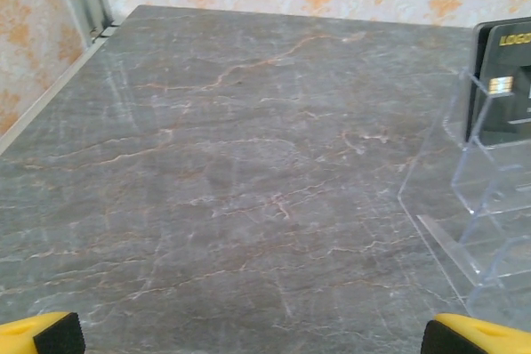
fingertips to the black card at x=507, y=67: 16.7 cm.
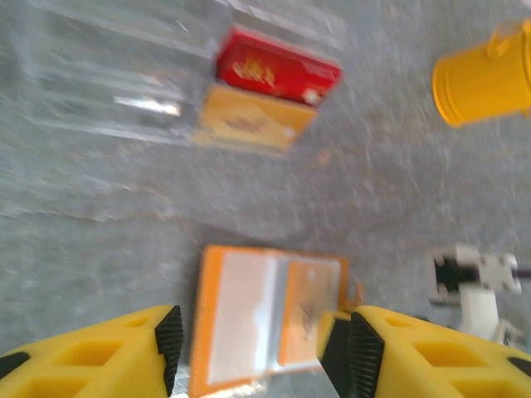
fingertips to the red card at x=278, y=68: 17.4 cm.
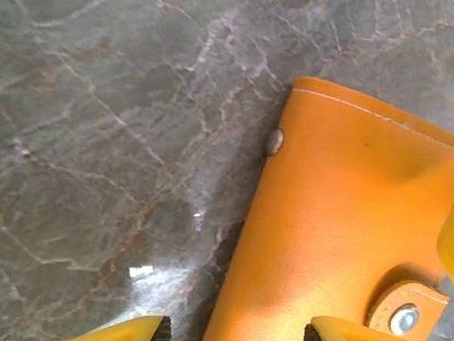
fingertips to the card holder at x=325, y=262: 2.9 cm.
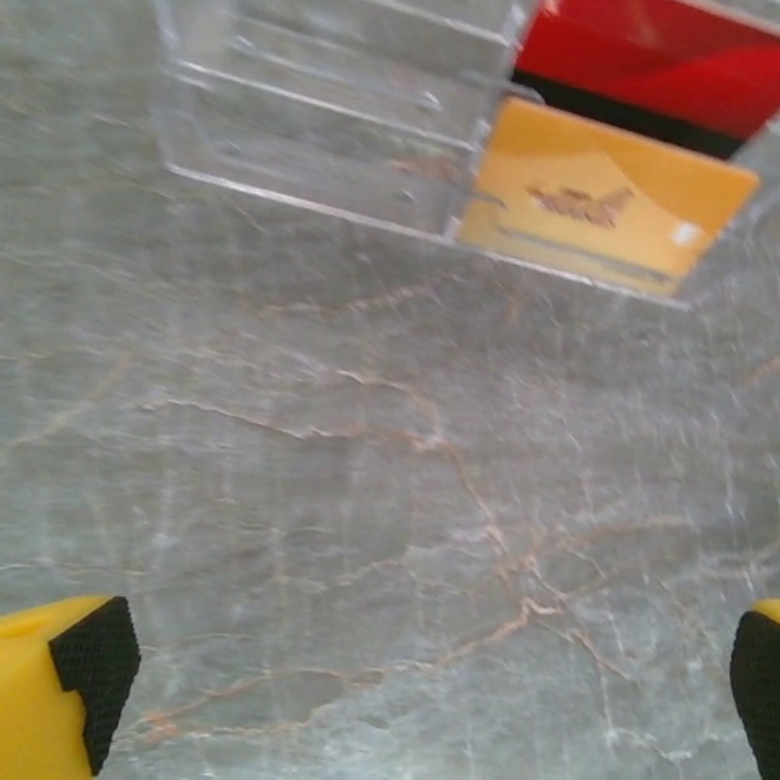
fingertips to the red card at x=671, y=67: 17.8 cm.
